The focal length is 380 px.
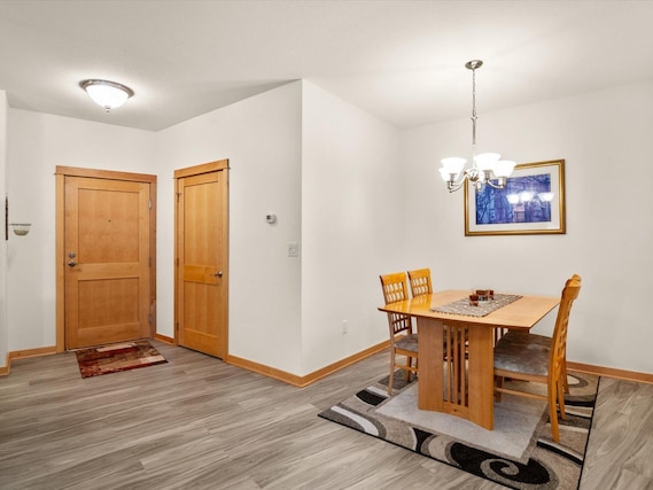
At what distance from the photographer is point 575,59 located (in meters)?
2.88

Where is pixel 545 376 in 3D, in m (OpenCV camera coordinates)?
(1.38, 0.83, 2.34)

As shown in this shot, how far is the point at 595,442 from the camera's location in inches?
90.9

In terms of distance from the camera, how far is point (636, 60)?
113 inches

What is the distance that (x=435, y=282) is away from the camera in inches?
179

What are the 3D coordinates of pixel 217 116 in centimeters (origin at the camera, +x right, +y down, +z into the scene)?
(-119, -141, 420)

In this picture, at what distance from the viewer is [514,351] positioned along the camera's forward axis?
8.65ft

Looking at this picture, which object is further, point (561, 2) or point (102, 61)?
point (102, 61)

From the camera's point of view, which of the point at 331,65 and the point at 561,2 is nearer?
the point at 561,2

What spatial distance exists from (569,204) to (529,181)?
1.44 ft

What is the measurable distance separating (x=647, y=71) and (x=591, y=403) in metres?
2.75

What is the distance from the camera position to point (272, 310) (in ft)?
11.9

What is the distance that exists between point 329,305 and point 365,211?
1.17m

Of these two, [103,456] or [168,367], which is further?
[168,367]

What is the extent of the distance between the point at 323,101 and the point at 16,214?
11.7 ft

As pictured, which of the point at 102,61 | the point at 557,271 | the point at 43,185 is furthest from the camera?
the point at 43,185

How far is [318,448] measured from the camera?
2.35m

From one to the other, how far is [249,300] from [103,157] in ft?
8.88

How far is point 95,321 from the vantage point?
15.5ft

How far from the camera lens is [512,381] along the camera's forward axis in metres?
3.28

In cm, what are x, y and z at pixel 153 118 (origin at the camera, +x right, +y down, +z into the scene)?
(-202, -148, 453)

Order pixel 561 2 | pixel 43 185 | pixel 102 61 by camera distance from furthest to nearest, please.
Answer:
pixel 43 185, pixel 102 61, pixel 561 2

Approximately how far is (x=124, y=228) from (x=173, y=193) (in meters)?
0.82
